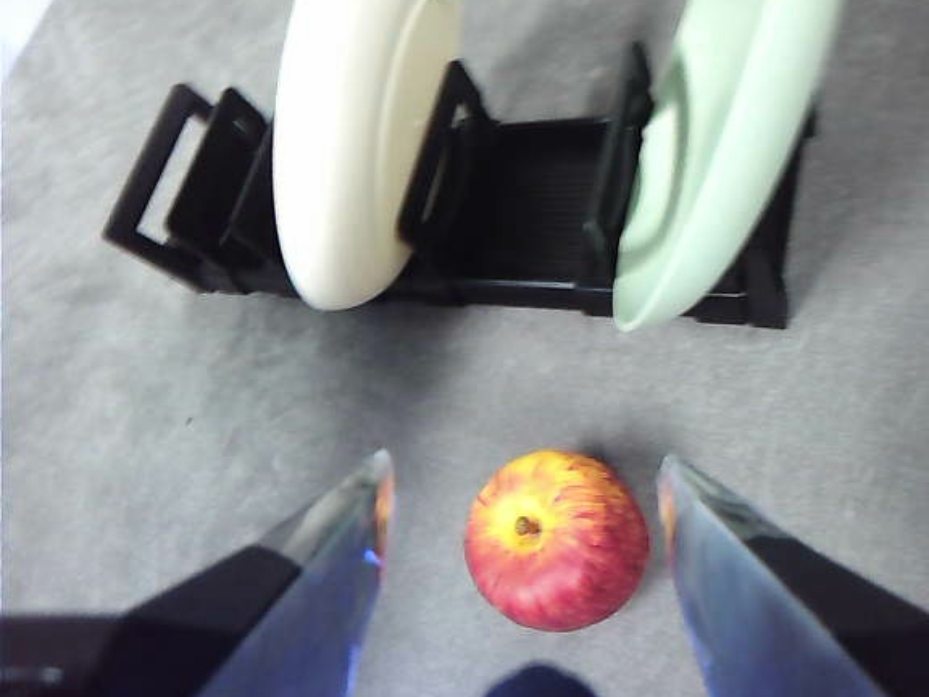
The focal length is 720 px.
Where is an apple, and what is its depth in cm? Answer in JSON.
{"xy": [557, 534], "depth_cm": 27.7}
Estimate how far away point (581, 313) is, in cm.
38.3
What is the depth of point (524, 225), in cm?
41.5
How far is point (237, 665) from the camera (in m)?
0.076
